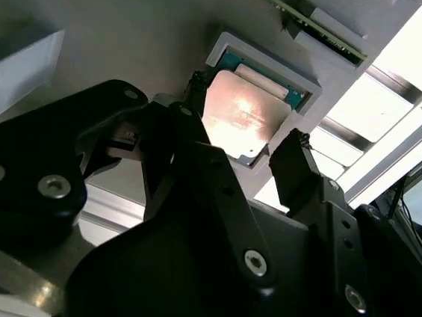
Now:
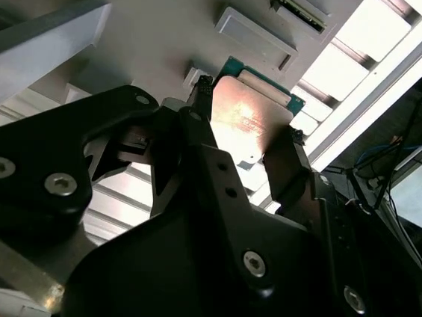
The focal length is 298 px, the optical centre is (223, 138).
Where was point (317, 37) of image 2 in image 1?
[351, 72]
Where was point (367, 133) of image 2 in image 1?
hidden
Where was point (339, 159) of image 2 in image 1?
hidden
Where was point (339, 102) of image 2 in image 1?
[372, 143]
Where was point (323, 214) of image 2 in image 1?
on the gripper
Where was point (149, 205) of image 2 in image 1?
hidden
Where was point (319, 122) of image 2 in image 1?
[345, 167]
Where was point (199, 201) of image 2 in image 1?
on the gripper
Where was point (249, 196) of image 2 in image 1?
hidden
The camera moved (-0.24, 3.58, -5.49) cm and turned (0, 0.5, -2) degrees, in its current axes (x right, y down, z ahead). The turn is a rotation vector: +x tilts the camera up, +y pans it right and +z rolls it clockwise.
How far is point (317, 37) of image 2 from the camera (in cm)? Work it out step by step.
In image 1: (351, 72)
Lens distortion: small
With the camera's turn undone = (351, 72) rotated by (0, -0.5, 2) degrees = (350, 77)
Parallax in y = 77 - 37 = 40 px
Pixels from centre = 77 - 138 = -61 px
Depth = (focal length * move down - pixels from centre * move ahead) / parallax = (298 * 3.58 - (-61) * (-5.49)) / 40 = (1066.84 - 334.89) / 40 = 731.95 / 40 = 18.3 cm
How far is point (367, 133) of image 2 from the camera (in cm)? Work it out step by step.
In image 1: hidden, so can't triangulate
Depth by eye ~ 124.2 cm
